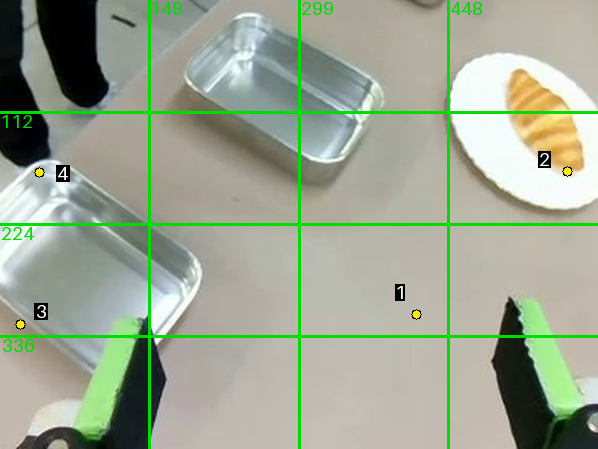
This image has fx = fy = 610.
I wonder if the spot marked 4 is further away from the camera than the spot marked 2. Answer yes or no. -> No.
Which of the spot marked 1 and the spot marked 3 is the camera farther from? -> The spot marked 1.
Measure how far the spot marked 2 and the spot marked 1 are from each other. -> 26.2 centimetres.
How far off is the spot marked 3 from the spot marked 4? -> 13.4 centimetres.
